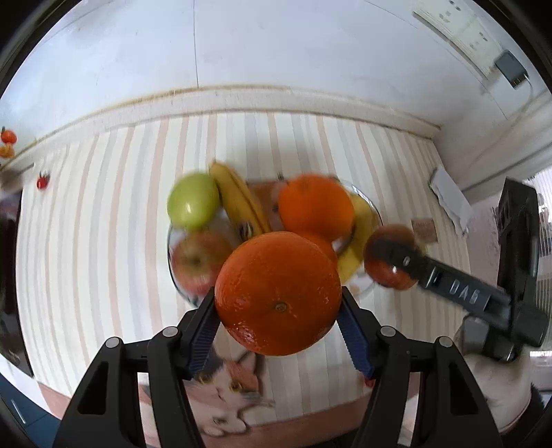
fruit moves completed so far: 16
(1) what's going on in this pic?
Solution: A black gripper is holding an orange round fruit above a plate of assorted fruit on a striped floral cloth.
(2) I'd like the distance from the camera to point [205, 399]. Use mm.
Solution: 214
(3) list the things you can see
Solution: An orange fruit in a black gripper, a plate of mixed fruit, a striped floral cloth, and a white socket with a black plug.
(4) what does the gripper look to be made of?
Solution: Black plastic or rubber
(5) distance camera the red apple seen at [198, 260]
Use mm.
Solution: 194
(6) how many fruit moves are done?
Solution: 16 fruit moves are done so far.
